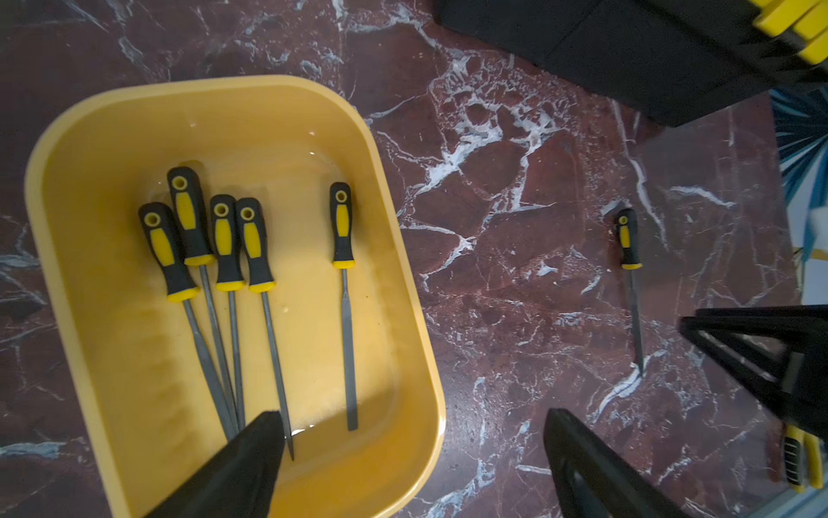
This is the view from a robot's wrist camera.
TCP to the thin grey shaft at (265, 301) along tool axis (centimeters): 11.1
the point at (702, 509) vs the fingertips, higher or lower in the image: lower
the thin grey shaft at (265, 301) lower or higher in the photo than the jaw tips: higher
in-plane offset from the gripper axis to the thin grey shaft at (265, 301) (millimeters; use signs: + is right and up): -106, -32
